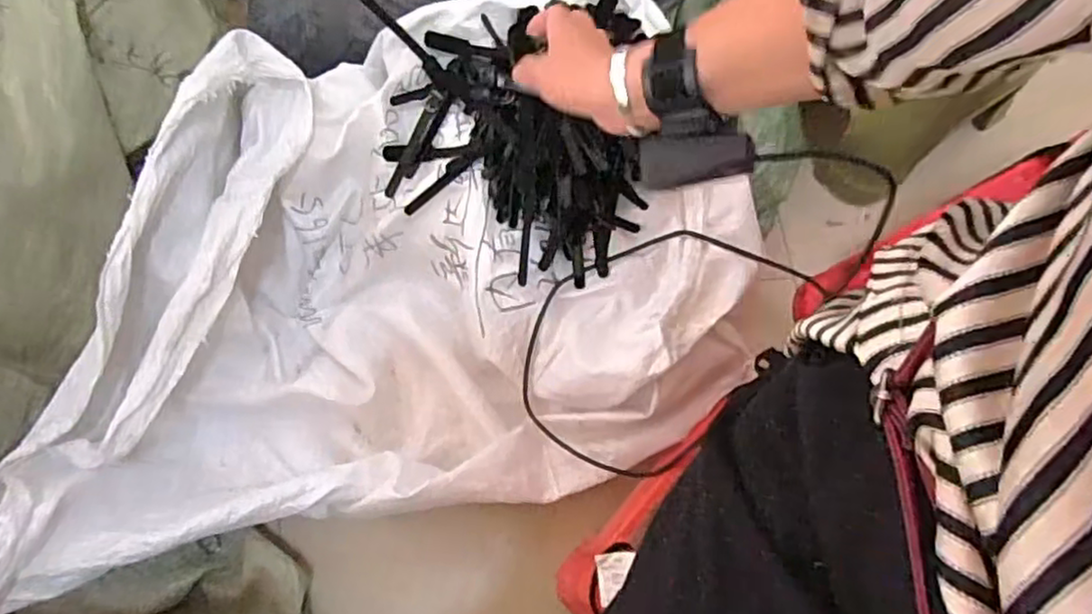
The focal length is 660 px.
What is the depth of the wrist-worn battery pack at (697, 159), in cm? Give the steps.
Edge pixels: (638, 165), (756, 155)
Actual span ≈ 7.8 cm
Span in pixels = √((756 − 638)² + (165 − 155)²) = 118 px
Distance = focal length × actual span / span in pixels = 660 × 7.8 / 118 = 43.6 cm
